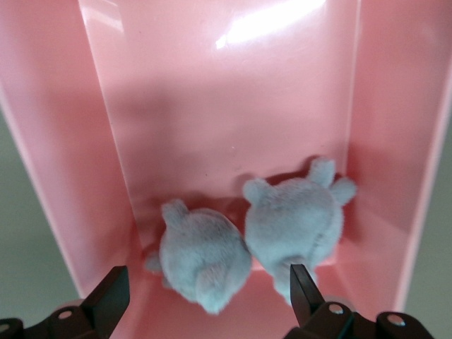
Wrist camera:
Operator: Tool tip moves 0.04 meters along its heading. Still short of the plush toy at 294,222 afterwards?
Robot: yes
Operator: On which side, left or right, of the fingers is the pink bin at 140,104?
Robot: left
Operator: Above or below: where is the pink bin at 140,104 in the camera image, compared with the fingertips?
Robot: above
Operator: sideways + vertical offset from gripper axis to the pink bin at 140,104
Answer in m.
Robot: left: 0.065 and up: 0.109
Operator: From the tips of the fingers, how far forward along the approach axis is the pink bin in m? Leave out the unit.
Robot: 0.090
